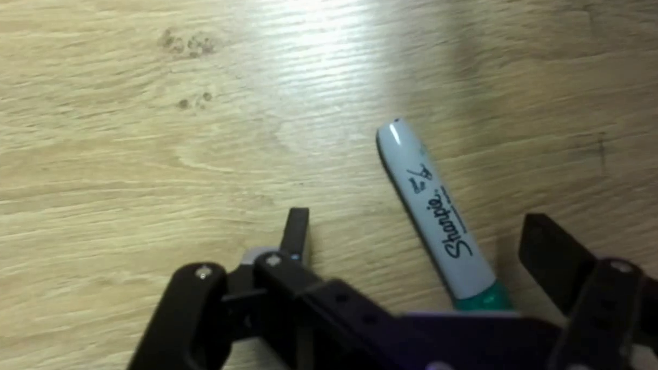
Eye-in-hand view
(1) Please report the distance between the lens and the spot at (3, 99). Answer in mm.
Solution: Looks like 203 millimeters.
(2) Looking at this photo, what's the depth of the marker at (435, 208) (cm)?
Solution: The depth is 18.1 centimeters.
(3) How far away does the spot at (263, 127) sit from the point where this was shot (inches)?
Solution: 8.0 inches, roughly.
